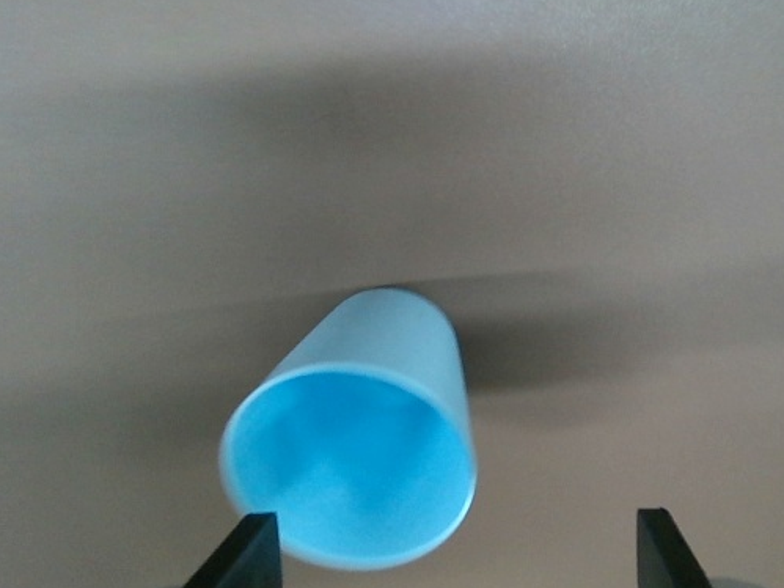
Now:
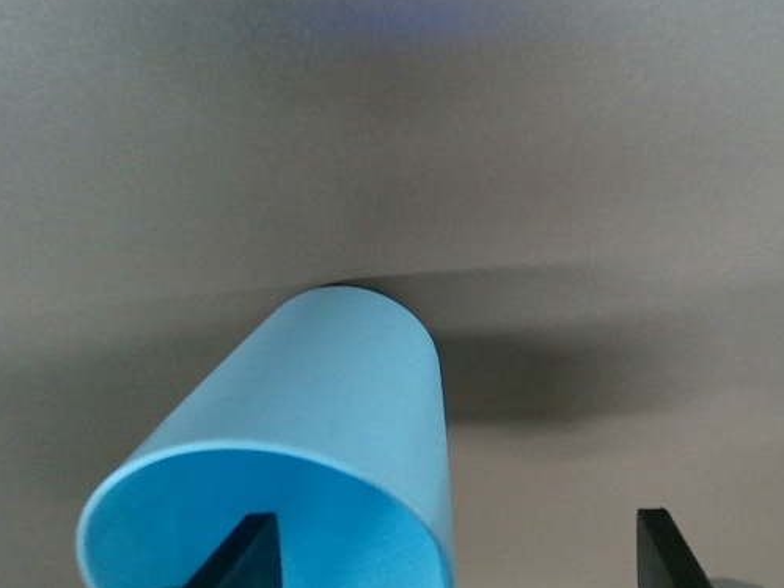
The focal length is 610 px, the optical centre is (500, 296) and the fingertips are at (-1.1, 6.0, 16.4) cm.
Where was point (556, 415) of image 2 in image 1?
[554, 387]
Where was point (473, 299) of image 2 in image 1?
[486, 298]
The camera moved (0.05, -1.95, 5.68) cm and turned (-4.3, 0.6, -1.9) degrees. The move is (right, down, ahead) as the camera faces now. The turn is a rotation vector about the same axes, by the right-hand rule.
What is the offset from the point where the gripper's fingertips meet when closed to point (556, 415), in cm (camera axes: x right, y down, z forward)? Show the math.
Match in image 1: (554, 387)
Lens distortion: small
Corrected for the turn = (554, 387) rotated by (4.3, -0.6, 1.9) degrees = (545, 342)
Disparity in y = 342 − 415 = -73 px
Pixels from centre = 342 − 296 = 46 px
Depth = (focal length × move down − pixels from centre × move ahead) / disparity = (610 × (-1.95) − 46 × 5.68) / (-73) = (-1189.5 − 261.28) / (-73) = -1450.78 / (-73) = 19.9 cm
Right of the camera = (x − centre x) × depth / focal length = (556 − 500) × 19.9 / 610 = 1.8 cm
Down from the camera = (y − centre y) × depth / focal length = (415 − 296) × 19.9 / 610 = 3.9 cm
Offset = (right, down, depth) − fingertips = (1.8, 3.9, 19.9) − (-1.1, 6.0, 16.4) = (2.9, -2.1, 3.5) cm
Between the fingers? no
